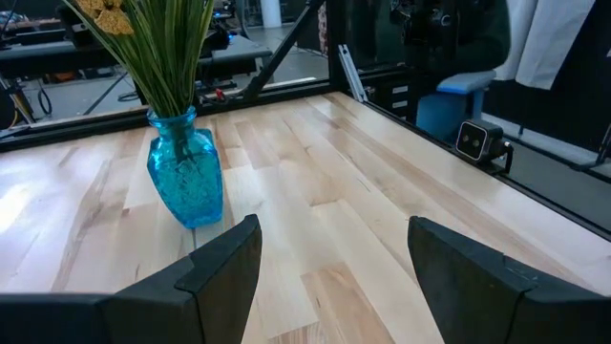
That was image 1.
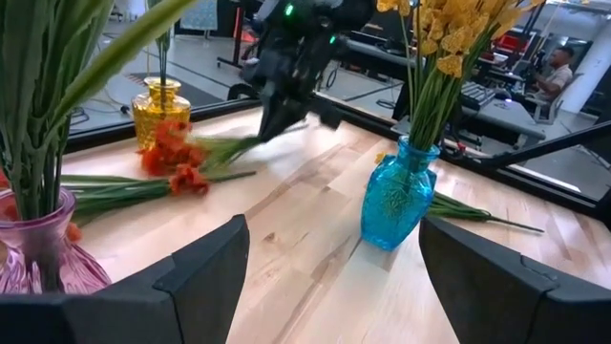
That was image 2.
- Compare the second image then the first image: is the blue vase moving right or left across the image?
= left
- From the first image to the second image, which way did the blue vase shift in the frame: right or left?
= right
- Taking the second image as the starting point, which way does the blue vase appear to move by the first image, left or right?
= left
